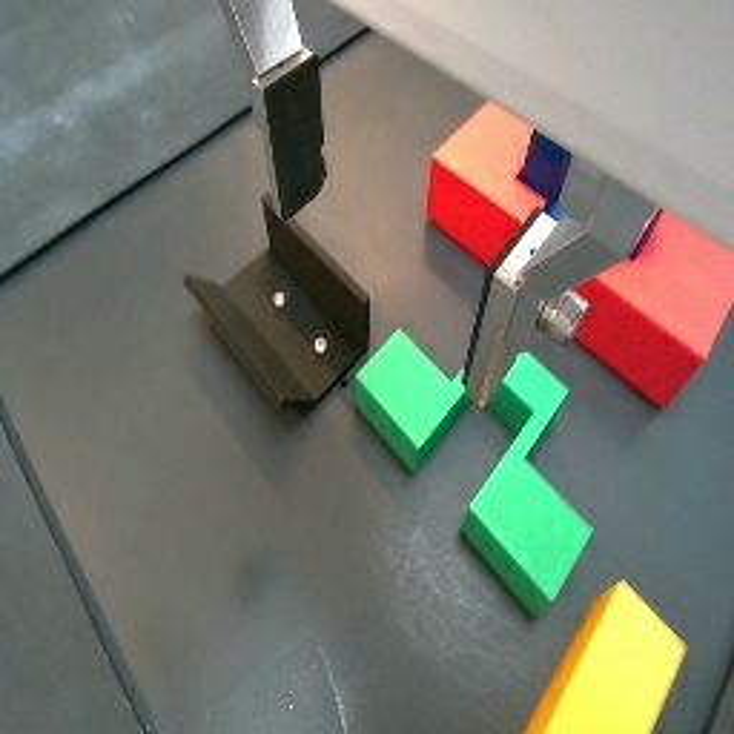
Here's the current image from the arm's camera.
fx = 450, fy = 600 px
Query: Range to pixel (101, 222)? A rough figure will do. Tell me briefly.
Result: 17 in or so.
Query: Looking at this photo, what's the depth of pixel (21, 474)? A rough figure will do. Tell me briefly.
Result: 12 in or so.
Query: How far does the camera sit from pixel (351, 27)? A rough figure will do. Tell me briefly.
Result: 22 in.
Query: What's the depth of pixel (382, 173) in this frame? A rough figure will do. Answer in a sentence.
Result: It's 18 in away.
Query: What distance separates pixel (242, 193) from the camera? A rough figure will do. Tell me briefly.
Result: Looks like 17 in.
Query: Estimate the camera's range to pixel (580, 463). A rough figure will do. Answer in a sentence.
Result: I'd estimate 13 in.
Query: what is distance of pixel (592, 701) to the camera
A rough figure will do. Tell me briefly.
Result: Roughly 9 in from the viewpoint.
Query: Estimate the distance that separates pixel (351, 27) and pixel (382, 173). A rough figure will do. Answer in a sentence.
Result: They're about 8 in apart.
